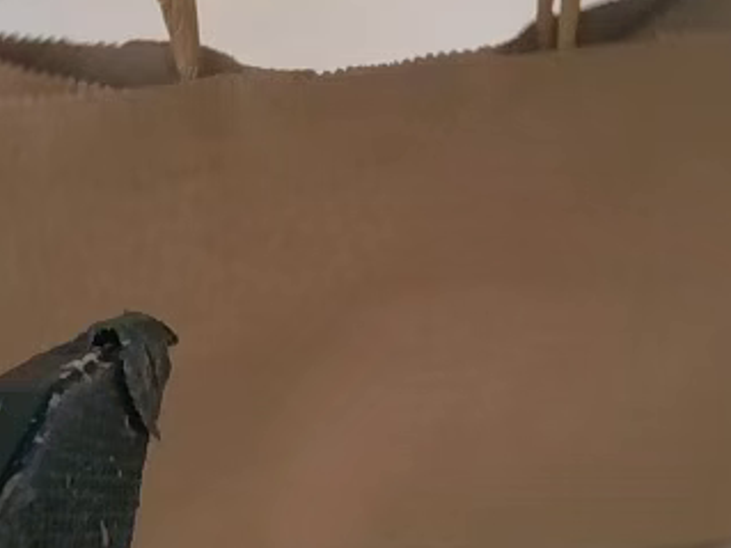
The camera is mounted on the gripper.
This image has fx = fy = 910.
Is it the spot at (184, 198) or the spot at (450, 537) that's closer to the camera?
[A] the spot at (450, 537)
[B] the spot at (184, 198)
[B] the spot at (184, 198)
I want to know how far the spot at (198, 186) is from the camera.
[A] 26.7 centimetres
[B] 9.8 centimetres
[C] 44.1 centimetres
[D] 16.2 centimetres
[D] 16.2 centimetres
Give me the depth of the spot at (53, 535).
[A] 5.0 centimetres
[B] 15.6 centimetres
[C] 10.6 centimetres
[D] 7.3 centimetres
[D] 7.3 centimetres
How far is the spot at (530, 363) from where the picture was taken?
[A] 9.6 centimetres
[B] 13.5 centimetres
[C] 6.8 centimetres
[D] 19.1 centimetres
[D] 19.1 centimetres
What is the depth value of the spot at (562, 175)?
[A] 10.0 centimetres
[B] 17.4 centimetres
[B] 17.4 centimetres
